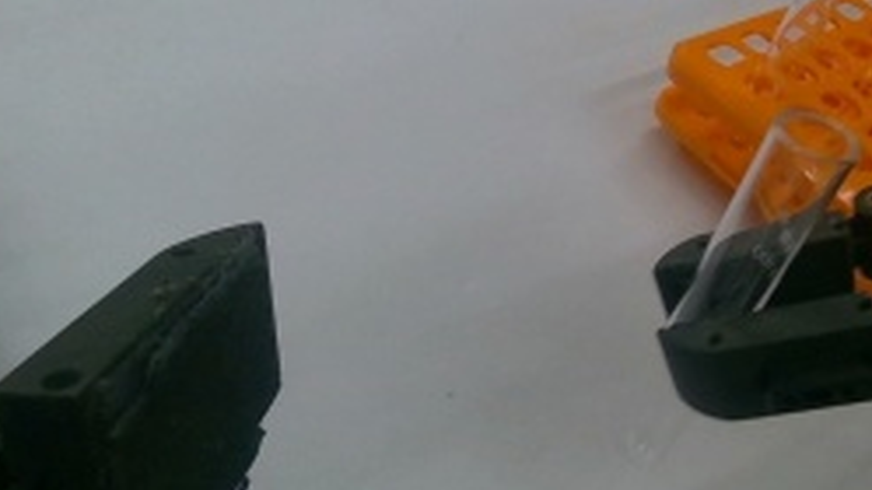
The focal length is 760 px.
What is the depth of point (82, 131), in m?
0.292
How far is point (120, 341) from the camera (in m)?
0.069
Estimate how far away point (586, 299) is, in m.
0.281
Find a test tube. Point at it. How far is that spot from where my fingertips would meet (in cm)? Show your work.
Where the fingertips would meet: pixel (586, 299), depth ≈ 11.4 cm
Test tube: pixel (807, 152), depth ≈ 13.5 cm
Forward = object depth − fingertip depth = 13.5 − 11.4 = 2.1 cm
Right of the fingertips ≈ 4.1 cm
Down from the fingertips ≈ -2.5 cm
Distance = √(forward² + right² + down²) = √(2.1² + 4.1² + (-2.5)²) = 5.2 cm
